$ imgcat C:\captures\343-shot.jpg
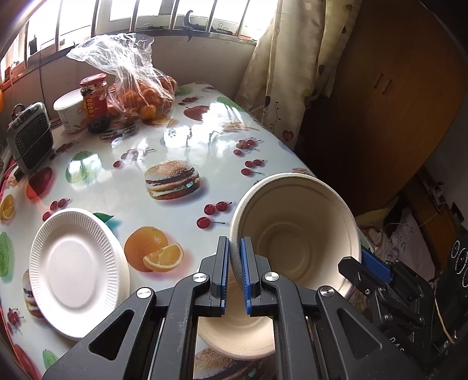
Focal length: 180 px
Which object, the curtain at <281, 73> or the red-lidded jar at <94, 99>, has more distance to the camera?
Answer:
the curtain
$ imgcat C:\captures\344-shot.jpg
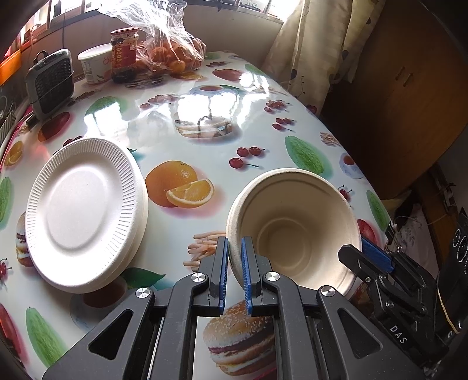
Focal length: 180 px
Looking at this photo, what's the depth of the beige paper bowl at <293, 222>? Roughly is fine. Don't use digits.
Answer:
eighteen centimetres
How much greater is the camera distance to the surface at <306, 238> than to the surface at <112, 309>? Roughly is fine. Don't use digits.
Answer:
six centimetres
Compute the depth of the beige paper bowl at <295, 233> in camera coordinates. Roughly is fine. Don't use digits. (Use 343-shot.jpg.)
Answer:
eighteen centimetres
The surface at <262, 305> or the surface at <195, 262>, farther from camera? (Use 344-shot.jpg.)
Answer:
the surface at <195, 262>
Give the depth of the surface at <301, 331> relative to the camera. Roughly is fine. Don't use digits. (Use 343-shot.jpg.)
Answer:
five centimetres
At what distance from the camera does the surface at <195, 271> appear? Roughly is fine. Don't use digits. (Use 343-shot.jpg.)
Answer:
twenty-two centimetres
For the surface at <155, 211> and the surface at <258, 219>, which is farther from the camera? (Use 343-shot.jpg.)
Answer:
the surface at <155, 211>
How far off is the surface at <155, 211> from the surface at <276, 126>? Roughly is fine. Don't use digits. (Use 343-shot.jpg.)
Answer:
fifty-two centimetres
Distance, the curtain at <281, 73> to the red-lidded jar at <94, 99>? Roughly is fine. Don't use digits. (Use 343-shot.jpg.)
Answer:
fifty-four centimetres
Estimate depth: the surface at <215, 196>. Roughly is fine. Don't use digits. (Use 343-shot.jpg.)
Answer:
twenty-nine centimetres
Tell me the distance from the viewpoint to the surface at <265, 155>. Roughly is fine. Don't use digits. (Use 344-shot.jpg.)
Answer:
twenty-seven centimetres
